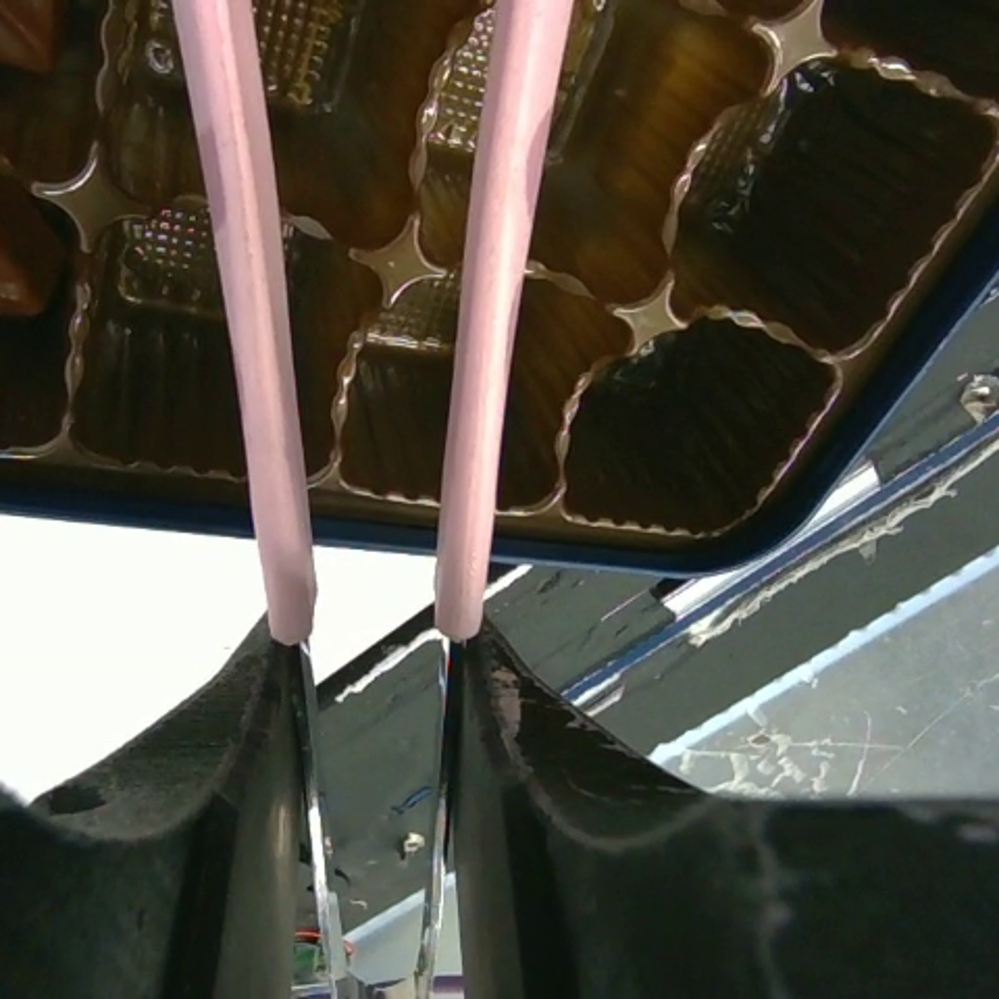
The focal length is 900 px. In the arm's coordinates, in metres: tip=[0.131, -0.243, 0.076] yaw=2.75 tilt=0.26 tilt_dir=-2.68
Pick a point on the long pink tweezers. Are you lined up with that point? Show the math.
Long pink tweezers: at (496, 196)
Where the gripper would land: (365, 556)
Error right in the picture ≈ 0.010 m
Error up in the picture ≈ 0.076 m
Picture right, in the arm's axes = (cos(yaw), sin(yaw)) = (cos(2.75), sin(2.75)) = (-0.924, 0.382)
Picture up, in the arm's axes = (-sin(yaw), cos(yaw)) = (-0.382, -0.924)
Move = error right × picture right + error up × picture up = 0.010 × (-0.924, 0.382) + 0.076 × (-0.382, -0.924) = (-0.038, -0.066) m
New position = tip + move = (0.131, -0.243) + (-0.038, -0.066) = (0.093, -0.309) m
Length of the move = √((-0.038)² + (-0.066)²) = 0.076 m
Lined up (within 0.02 m)? 0.076 ≥ 0.02, so no
